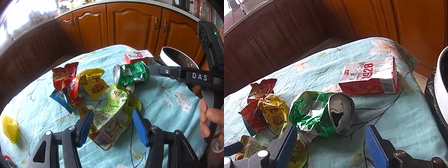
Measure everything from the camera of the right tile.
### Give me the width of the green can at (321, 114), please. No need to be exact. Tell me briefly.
To grasp the green can at (321, 114), the gripper must open about 3 inches.

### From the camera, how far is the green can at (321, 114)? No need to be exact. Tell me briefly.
The distance from the camera to the green can at (321, 114) is 6 inches.

